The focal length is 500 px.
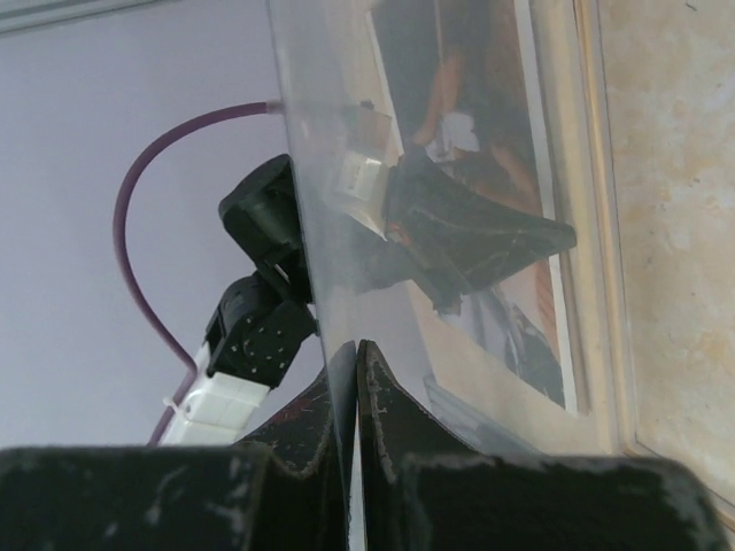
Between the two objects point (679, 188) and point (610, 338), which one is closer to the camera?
point (679, 188)

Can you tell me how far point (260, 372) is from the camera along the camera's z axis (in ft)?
1.269

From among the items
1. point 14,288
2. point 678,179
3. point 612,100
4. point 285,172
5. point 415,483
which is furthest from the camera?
point 14,288

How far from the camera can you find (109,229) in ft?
2.484

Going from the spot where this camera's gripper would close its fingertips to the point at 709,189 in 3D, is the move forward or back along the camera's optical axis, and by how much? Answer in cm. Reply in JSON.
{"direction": "forward", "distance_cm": 10.8}

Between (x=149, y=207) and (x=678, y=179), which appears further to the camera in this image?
(x=149, y=207)

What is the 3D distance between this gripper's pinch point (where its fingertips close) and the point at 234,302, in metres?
0.260

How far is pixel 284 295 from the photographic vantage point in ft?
1.237

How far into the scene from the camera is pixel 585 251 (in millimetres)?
359

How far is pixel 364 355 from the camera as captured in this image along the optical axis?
0.125 m

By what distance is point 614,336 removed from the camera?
0.361 meters

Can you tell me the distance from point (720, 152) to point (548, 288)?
19.2 centimetres

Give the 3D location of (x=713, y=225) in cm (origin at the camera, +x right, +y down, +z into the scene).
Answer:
(18.5, -2.7, 26.2)

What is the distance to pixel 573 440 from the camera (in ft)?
1.506

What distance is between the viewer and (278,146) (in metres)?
0.812

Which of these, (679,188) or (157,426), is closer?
(679,188)

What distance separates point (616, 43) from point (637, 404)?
257 mm

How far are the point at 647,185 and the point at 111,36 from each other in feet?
2.548

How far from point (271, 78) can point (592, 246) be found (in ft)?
2.051

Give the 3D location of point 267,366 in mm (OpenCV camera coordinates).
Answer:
(-78, 71, 386)

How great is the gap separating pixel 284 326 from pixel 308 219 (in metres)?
0.082

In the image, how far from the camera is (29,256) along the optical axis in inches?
28.88

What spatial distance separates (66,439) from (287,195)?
0.655m

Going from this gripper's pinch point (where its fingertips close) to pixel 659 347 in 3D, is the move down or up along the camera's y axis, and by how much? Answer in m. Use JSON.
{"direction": "down", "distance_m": 0.027}

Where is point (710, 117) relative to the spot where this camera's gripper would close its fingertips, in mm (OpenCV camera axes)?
(174, -100, 95)

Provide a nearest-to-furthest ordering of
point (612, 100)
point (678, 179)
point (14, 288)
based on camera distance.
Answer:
point (678, 179) < point (612, 100) < point (14, 288)

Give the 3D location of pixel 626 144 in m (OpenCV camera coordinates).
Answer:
(0.157, -0.080, 0.298)
